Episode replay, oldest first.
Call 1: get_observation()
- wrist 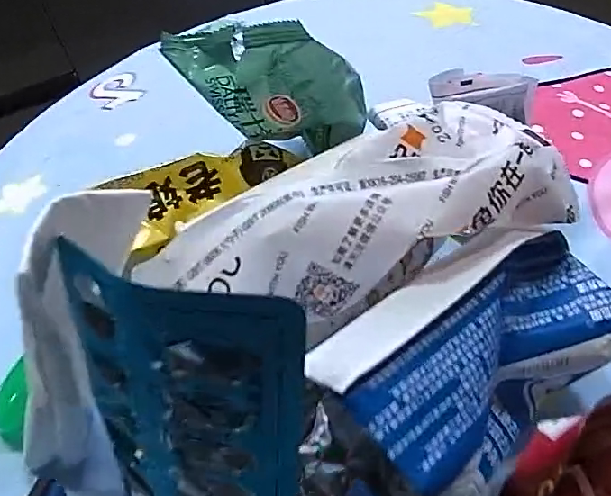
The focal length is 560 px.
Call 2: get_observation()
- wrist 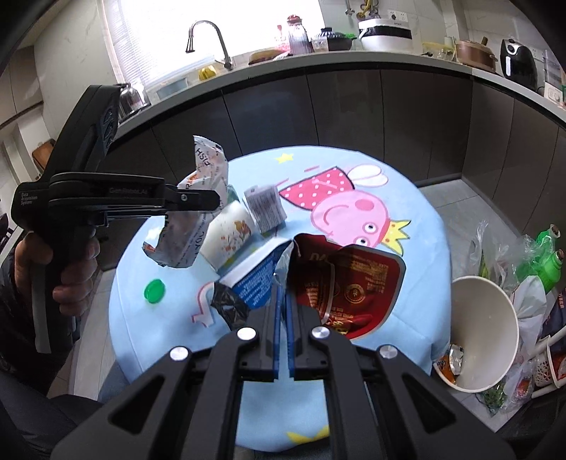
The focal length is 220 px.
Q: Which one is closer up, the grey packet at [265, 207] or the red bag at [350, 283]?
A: the red bag
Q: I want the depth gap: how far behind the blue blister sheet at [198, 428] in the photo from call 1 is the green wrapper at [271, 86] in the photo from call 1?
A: 8.7 centimetres
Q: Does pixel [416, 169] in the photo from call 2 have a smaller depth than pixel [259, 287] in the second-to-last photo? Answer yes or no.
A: no
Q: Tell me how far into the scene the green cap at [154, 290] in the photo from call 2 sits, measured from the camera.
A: 27.2 centimetres
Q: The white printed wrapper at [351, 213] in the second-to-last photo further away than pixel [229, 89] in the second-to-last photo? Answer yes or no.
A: no
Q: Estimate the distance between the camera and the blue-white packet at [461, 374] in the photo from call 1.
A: 11.6 centimetres
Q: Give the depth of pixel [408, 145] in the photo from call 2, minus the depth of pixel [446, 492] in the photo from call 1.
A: 83.8 centimetres
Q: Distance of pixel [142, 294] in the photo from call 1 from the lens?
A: 10.2 centimetres
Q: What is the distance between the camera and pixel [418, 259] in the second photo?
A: 21.7 centimetres
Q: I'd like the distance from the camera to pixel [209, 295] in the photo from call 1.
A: 9.9 centimetres
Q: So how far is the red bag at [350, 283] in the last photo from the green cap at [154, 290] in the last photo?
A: 27.5 centimetres
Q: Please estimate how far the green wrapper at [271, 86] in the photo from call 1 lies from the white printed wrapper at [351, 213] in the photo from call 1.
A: 9.3 centimetres
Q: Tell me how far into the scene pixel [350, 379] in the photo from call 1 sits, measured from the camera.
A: 10.6 centimetres
